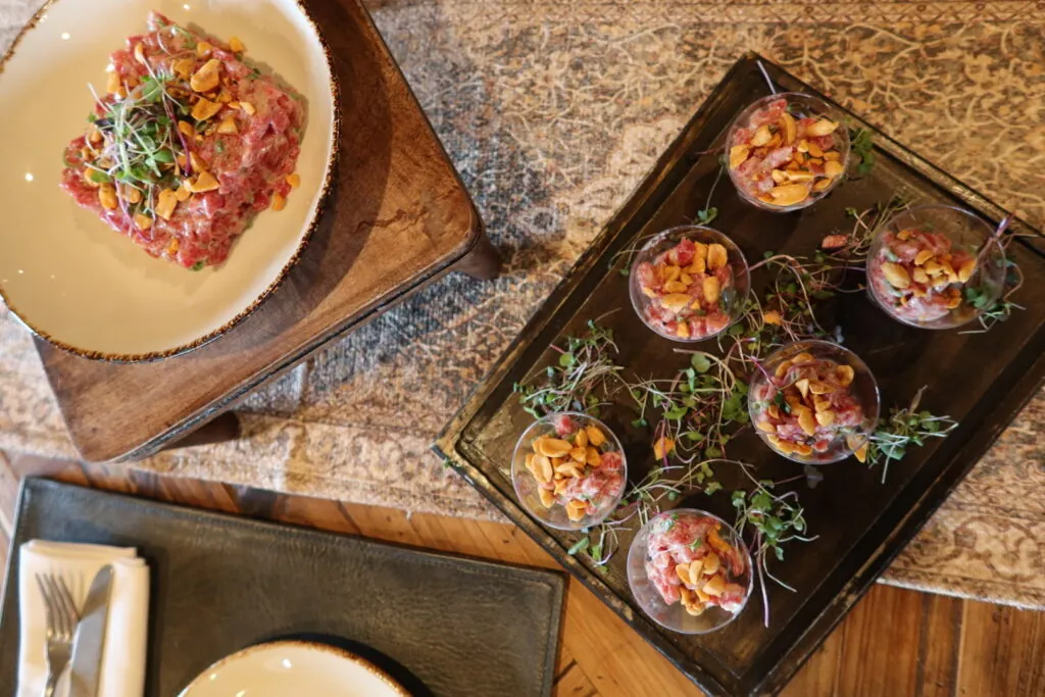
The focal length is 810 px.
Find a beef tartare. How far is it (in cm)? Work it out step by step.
Position in the image: (185, 144)
Opposite edges: (135, 243), (237, 40)
Size in pixels = √((237 − 135)² + (243 − 40)²) = 227 px
Real size ≈ 10.1 cm
Distance = focal length × real size ÷ size in pixels = 810 × 10.1 ÷ 227 = 36.0 cm
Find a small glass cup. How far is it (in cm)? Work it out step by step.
Position in the image: (960, 243)
Opposite edges: (867, 274), (1004, 260)
Size in pixels = √((1004 − 867)² + (274 − 260)²) = 138 px
Real size ≈ 6.1 cm
Distance = focal length × real size ÷ size in pixels = 810 × 6.1 ÷ 138 = 35.8 cm
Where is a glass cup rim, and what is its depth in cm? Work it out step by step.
Position in the image: (894, 226)
Opposite edges: (888, 315), (971, 210)
Size in pixels = √((971 − 888)² + (315 − 210)²) = 134 px
Real size ≈ 6.0 cm
Distance = focal length × real size ÷ size in pixels = 810 × 6.0 ÷ 134 = 36.3 cm
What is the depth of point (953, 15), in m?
0.440
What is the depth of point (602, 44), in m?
0.474
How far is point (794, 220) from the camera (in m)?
0.388
